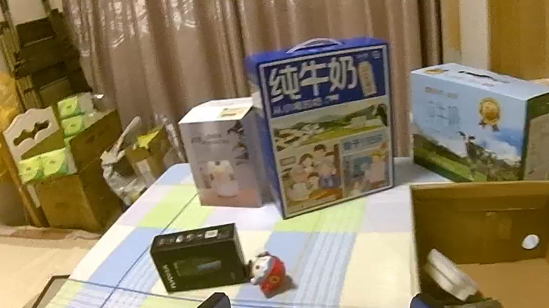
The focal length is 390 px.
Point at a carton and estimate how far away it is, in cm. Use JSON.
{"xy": [322, 93], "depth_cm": 60.1}
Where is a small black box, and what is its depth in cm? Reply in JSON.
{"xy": [204, 257], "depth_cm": 51.9}
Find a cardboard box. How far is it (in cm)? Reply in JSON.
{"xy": [480, 124], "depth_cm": 61.5}
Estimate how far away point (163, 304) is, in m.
0.53
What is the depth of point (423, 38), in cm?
142.5
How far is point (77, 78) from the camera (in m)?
1.78
